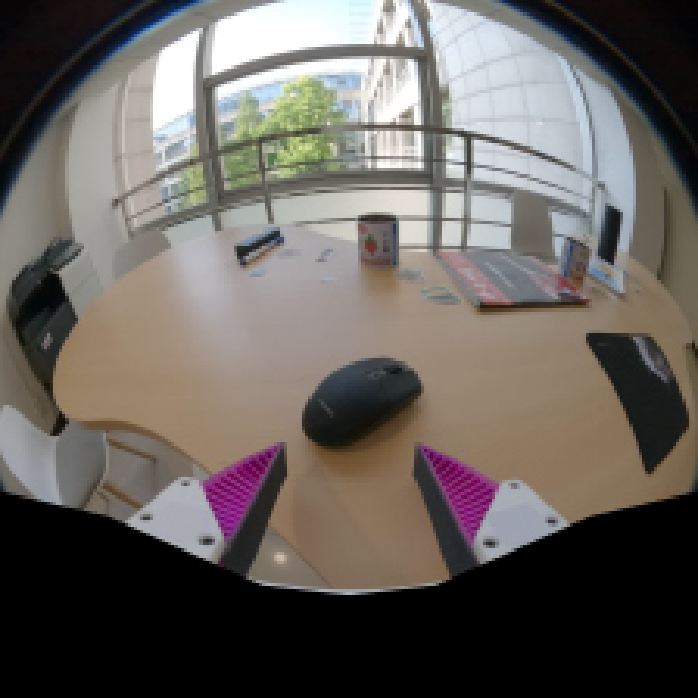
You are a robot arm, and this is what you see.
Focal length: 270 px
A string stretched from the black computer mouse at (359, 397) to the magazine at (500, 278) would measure 14 in.
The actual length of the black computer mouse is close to 4 in.
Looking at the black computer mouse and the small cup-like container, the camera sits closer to the black computer mouse.
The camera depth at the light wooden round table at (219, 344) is 13 in.
